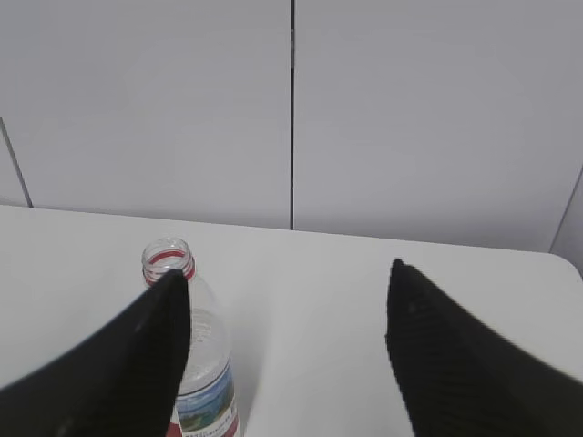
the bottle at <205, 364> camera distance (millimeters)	311
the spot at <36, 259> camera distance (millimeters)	605
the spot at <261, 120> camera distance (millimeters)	578
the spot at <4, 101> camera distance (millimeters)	607
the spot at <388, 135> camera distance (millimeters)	571
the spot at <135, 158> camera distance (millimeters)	636
